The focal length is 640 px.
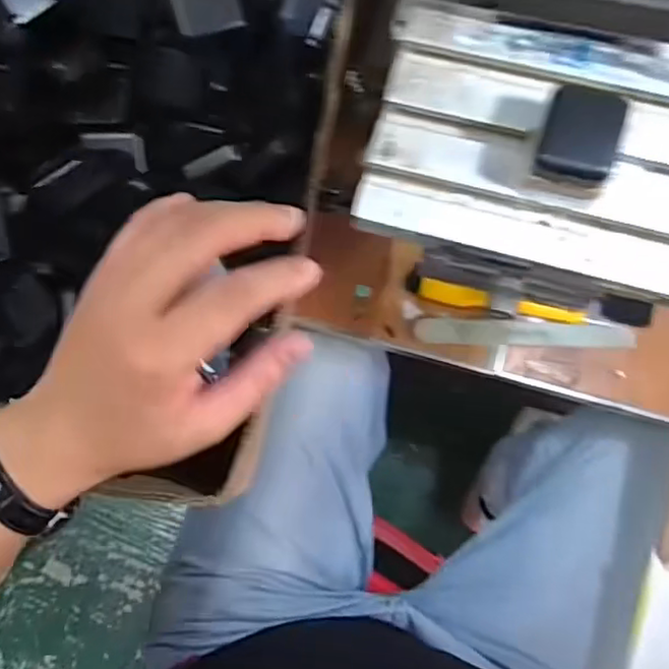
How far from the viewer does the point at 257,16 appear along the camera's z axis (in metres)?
0.432

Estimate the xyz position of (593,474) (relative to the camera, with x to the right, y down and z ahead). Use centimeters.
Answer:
(24.7, 13.7, 62.9)

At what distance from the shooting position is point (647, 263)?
337 mm

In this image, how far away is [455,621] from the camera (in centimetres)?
60.5

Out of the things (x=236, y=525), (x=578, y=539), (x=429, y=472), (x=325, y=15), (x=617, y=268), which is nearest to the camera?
(x=617, y=268)

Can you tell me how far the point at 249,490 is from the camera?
0.547 meters

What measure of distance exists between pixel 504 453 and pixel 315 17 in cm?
71.1

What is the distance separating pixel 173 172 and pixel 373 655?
395 millimetres

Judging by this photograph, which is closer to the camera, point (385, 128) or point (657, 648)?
point (385, 128)

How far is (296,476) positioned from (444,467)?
2.433ft

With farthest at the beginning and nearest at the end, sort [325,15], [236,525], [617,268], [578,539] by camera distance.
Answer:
[578,539] > [236,525] > [325,15] > [617,268]

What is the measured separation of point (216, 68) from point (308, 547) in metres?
0.397

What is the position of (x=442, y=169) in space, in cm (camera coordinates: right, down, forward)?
(5.5, -8.5, 34.4)

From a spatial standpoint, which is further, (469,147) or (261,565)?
(261,565)

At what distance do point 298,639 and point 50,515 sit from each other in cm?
30.2

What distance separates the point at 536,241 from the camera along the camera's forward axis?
1.123 feet

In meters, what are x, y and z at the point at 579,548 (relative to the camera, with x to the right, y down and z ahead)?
(0.227, 0.202, 0.604)

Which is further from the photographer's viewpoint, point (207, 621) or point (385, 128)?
point (207, 621)

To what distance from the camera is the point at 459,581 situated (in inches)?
24.57

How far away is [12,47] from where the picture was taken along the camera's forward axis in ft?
1.326

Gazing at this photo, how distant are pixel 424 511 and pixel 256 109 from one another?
0.896m

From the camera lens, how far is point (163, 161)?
0.428 m

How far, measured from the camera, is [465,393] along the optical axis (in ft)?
4.211
